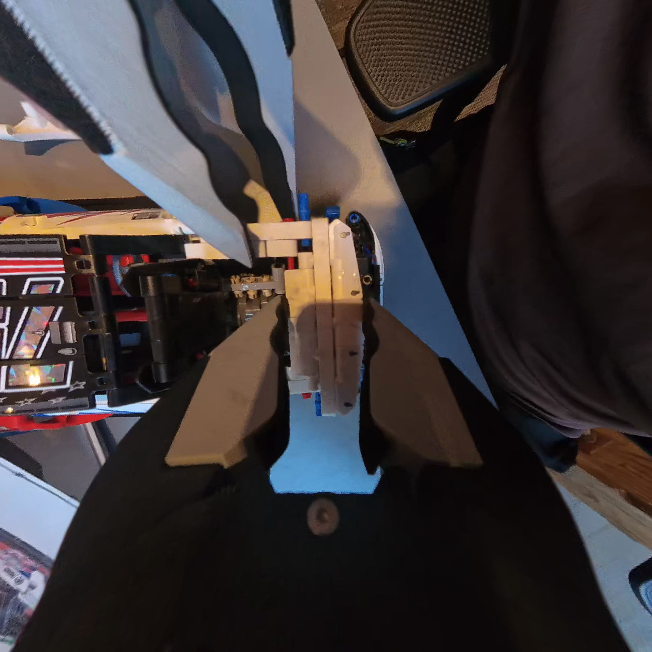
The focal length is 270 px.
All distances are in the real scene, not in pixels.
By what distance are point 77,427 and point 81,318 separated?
0.121 metres

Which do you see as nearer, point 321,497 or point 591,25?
point 321,497

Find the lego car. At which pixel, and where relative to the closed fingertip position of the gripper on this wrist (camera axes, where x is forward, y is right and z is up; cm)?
[116, 317], offset (-2.7, -9.6, -1.1)

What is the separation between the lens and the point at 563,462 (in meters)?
0.316

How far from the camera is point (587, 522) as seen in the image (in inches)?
42.69

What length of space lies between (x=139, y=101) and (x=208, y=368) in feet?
0.257

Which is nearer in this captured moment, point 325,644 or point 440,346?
point 325,644

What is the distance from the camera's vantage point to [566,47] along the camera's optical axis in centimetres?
13.4

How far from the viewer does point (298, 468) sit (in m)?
0.207

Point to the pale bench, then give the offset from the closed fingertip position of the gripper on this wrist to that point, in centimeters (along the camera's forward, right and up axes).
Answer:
(352, 159), offset (2.8, 1.8, 9.5)

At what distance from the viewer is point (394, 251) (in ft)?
0.626

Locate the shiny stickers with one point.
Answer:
(32, 335)

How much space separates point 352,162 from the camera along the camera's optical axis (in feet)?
0.593

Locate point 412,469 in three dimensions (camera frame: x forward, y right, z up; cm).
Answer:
(6.4, 2.0, -3.3)

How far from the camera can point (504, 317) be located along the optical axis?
216 millimetres

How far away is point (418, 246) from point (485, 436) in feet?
0.494

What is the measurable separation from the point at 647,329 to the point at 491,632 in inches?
7.23

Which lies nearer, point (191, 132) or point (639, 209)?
point (639, 209)

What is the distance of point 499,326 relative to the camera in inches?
8.76

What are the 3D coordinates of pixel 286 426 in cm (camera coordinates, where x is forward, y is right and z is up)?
(8.0, -1.2, -3.0)
